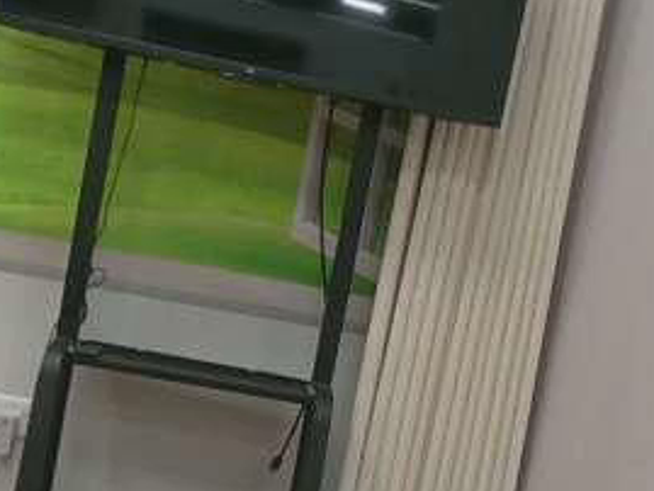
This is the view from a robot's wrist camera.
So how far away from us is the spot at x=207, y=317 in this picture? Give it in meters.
2.047 meters
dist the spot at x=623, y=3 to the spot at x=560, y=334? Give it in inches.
27.1 inches
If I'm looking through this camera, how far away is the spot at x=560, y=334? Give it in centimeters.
198.3 centimeters
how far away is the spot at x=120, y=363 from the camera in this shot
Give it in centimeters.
175.1 centimeters
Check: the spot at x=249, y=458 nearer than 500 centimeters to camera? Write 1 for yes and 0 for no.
1
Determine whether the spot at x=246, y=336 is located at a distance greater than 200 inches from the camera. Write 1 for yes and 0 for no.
0
